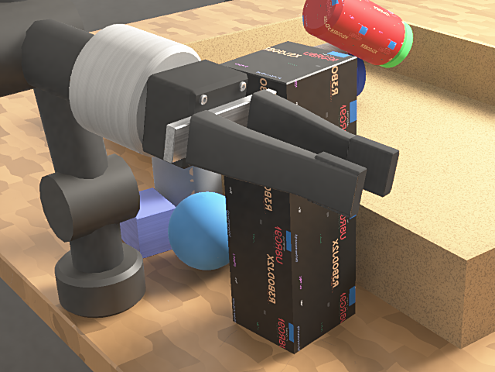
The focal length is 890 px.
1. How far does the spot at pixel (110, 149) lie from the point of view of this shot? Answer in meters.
1.023 m
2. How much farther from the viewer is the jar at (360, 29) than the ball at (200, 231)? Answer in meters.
0.274 m
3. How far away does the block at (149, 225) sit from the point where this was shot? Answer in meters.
0.783 m
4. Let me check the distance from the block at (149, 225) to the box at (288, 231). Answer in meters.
0.206 m
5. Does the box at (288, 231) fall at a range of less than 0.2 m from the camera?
no
